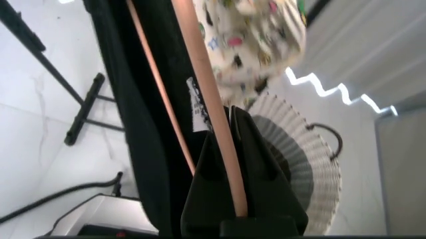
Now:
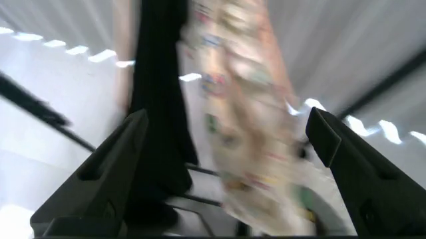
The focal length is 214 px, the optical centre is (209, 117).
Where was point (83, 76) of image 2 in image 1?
[50, 18]
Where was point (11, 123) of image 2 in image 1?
out of view
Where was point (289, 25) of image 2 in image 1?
out of view
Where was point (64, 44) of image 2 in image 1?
out of view
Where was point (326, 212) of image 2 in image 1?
[290, 149]
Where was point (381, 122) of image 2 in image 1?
[338, 84]
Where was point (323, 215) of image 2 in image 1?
[287, 153]
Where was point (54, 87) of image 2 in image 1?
hidden
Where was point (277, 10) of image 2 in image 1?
out of view
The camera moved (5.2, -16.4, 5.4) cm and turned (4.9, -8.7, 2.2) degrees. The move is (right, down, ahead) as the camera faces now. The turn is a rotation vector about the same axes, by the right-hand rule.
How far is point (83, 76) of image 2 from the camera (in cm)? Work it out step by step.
In image 1: (50, 18)
Lens distortion: small
Without the rotation = (50, 18) rotated by (-4.9, 8.7, -2.2) degrees = (97, 52)
Parallax in y = 52 − 76 = -24 px
Pixels from centre = 52 − 117 = -65 px
Depth = (focal length × move down − pixels from centre × move ahead) / parallax = (214 × (-16.4) − (-65) × 5.4) / (-24) = (-3509.6 − (-351)) / (-24) = -3158.6 / (-24) = 131.6 cm
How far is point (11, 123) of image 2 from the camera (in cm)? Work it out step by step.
In image 1: out of view, so can't triangulate
Depth by eye ≈ 116.6 cm
